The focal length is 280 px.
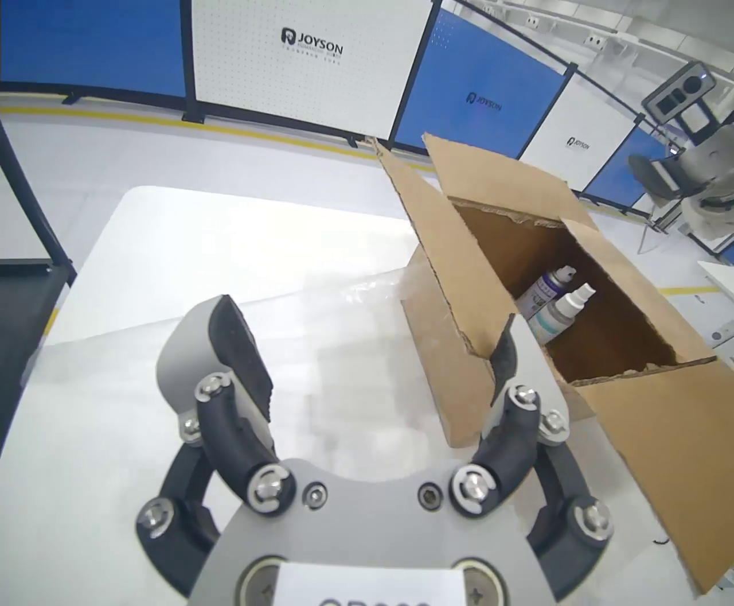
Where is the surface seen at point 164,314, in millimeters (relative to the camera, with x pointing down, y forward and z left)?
(13, 296, 232)

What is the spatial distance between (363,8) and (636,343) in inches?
91.11

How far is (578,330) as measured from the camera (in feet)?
1.352

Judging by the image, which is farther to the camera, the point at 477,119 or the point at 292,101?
the point at 477,119

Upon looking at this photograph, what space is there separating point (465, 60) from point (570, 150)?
5.246 feet

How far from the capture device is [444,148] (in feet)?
1.203

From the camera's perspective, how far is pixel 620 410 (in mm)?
175

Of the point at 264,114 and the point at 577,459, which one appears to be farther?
the point at 264,114

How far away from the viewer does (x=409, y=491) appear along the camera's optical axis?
0.060m

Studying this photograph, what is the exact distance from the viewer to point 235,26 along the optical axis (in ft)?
4.967

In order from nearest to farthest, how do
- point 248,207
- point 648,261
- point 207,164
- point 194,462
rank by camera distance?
point 194,462
point 248,207
point 207,164
point 648,261

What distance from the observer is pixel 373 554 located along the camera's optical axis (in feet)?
0.172

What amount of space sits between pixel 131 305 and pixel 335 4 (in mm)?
2221

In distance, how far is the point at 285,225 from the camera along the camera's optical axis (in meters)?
0.455

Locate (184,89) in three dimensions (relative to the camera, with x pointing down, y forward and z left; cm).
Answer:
(-139.7, 168.8, 124.6)

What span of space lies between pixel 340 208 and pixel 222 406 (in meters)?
1.730

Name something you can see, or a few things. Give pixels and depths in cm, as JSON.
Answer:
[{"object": "white nozzle", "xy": [565, 313], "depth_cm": 33.8}, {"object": "blue-labelled can", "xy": [547, 289], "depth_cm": 40.4}]

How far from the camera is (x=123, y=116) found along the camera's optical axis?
1.632 m
